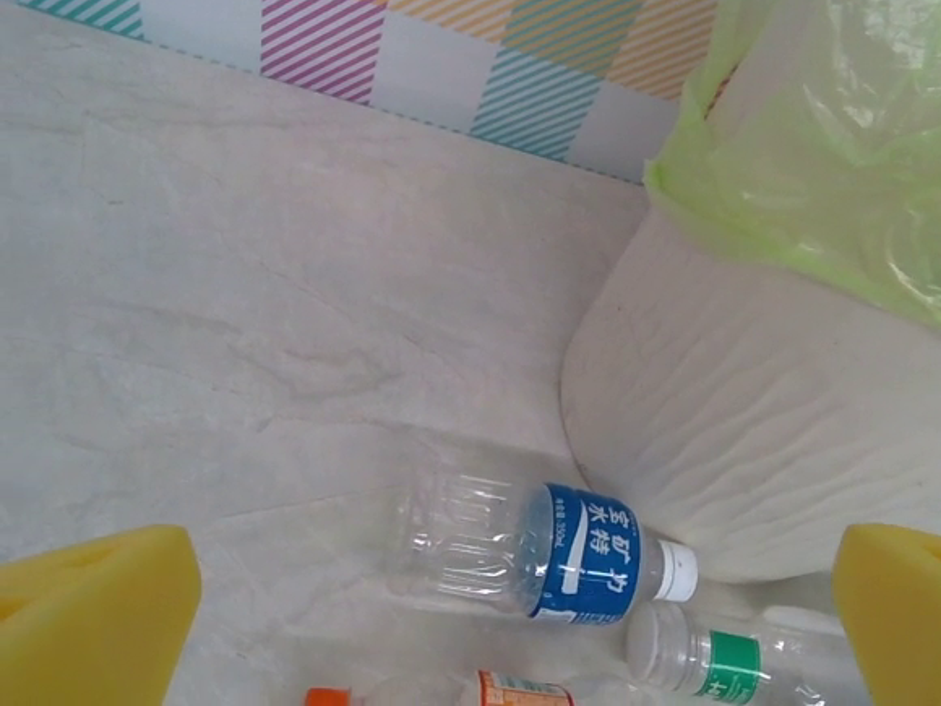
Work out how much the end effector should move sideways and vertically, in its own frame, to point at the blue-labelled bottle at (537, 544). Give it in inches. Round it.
1 to the right / 6 down
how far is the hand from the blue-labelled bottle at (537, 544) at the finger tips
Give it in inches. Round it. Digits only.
9
